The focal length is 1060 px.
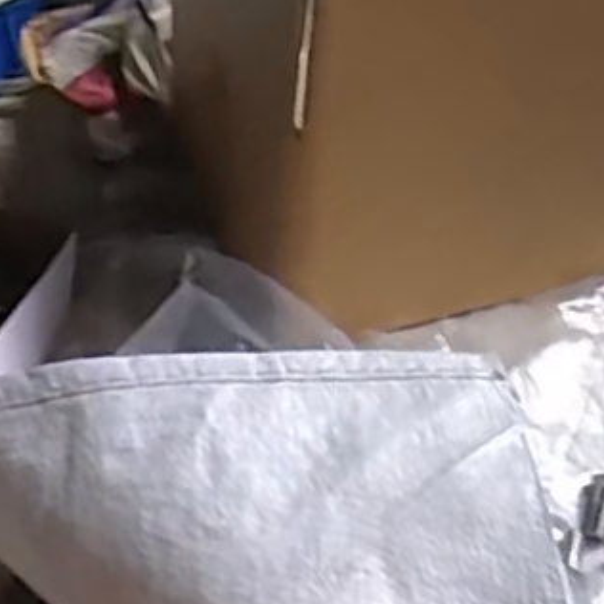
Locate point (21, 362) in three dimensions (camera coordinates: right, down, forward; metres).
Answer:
(-0.157, 0.034, 0.590)

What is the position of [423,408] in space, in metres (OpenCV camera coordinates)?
(0.055, 0.048, 0.486)

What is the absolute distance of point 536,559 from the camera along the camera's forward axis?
43.3cm

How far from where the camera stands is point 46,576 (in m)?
0.484

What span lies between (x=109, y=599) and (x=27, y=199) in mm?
354

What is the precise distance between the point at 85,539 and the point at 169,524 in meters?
0.042

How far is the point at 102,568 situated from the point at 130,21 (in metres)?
0.427

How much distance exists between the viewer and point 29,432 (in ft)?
1.600

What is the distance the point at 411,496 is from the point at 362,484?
0.070ft

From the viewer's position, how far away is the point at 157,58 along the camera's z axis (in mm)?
748

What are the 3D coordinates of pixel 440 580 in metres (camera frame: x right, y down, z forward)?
(0.055, 0.111, 0.432)

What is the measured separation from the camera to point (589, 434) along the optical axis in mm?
620

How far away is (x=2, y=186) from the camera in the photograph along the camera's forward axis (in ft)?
2.428

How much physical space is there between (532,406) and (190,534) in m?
0.250

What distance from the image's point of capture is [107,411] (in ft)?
1.586

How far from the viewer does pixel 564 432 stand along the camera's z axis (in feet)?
2.025

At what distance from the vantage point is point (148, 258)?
0.659 meters
